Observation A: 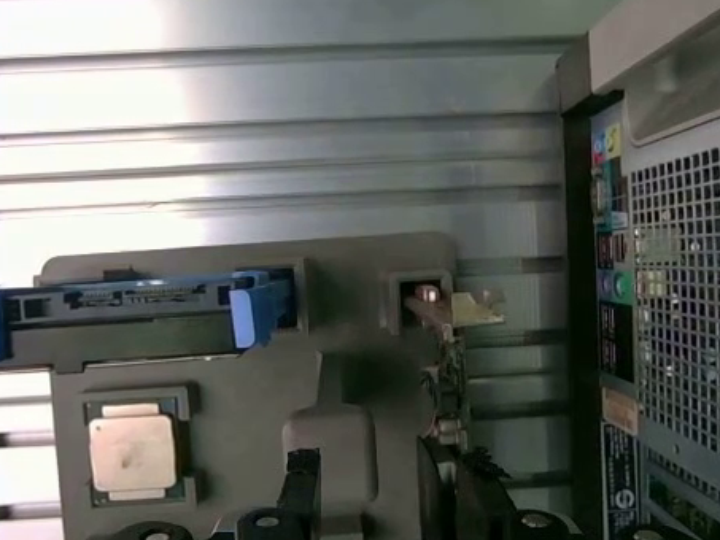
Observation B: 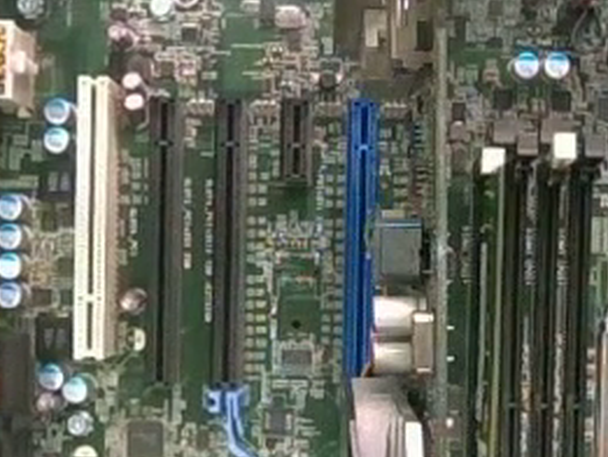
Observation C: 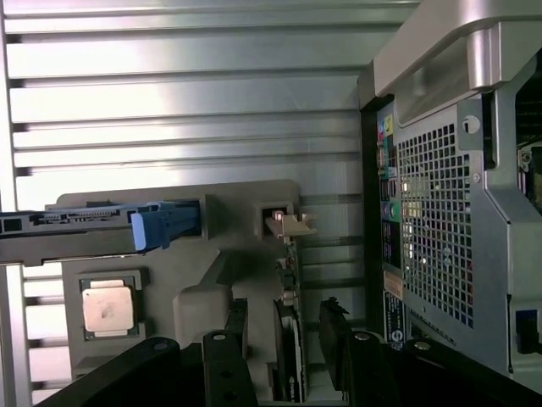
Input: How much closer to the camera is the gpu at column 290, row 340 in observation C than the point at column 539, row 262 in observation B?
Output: 2.1 inches
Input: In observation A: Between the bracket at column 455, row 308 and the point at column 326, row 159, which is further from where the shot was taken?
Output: The point at column 326, row 159
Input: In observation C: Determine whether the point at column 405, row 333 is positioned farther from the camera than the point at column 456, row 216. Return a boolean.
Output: True
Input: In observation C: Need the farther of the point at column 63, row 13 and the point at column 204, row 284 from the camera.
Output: The point at column 63, row 13
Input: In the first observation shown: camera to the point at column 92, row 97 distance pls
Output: 13.1 inches
